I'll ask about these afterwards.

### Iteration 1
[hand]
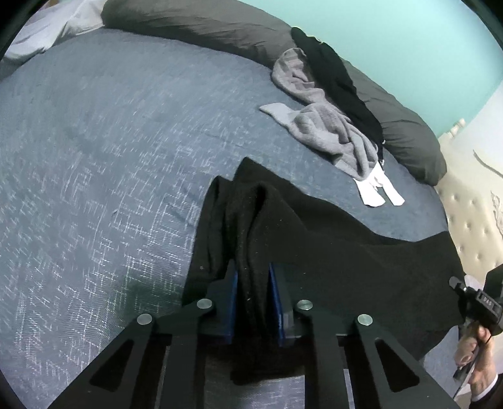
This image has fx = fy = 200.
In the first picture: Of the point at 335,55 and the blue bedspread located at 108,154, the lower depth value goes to the blue bedspread located at 108,154.
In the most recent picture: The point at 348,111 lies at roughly 495 mm from the camera.

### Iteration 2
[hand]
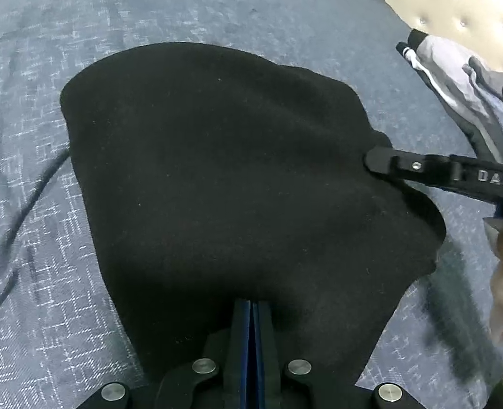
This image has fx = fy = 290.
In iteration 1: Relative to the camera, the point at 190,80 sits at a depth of 328 mm.
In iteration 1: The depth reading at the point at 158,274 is 141 mm.

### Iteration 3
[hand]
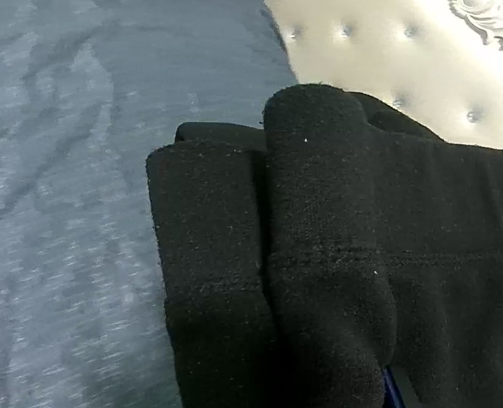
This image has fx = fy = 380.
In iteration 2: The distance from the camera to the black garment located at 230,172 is 134 mm.
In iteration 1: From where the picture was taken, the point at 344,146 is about 420 mm away.
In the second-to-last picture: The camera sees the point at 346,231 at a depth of 144 mm.
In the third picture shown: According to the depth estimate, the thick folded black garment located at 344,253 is 86 mm from the camera.
